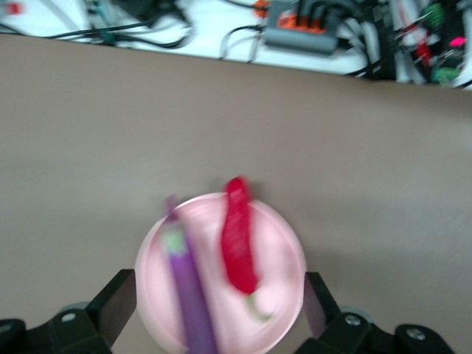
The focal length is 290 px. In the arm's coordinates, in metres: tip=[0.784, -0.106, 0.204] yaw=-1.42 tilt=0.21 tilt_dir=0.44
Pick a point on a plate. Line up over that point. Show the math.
Plate: pixel (284, 243)
Where the gripper would land: (238, 250)
Gap right in the picture: about 0.054 m
Gap up in the picture: about 0.004 m
Picture right, in the arm's axes = (cos(yaw), sin(yaw)) = (cos(-1.42), sin(-1.42)) = (0.150, -0.989)
Picture up, in the arm's axes = (-sin(yaw), cos(yaw)) = (0.989, 0.150)
Move = gap right * picture right + gap up * picture up = 0.054 * (0.150, -0.989) + 0.004 * (0.989, 0.150) = (0.012, -0.053) m
Target = tip + move = (0.784, -0.106) + (0.012, -0.053) = (0.796, -0.159) m
Distance to move = sqrt(0.012^2 + (-0.053)^2) = 0.054 m
Lined up before the move (within 0.02 m)? 0.054 >= 0.02, so no
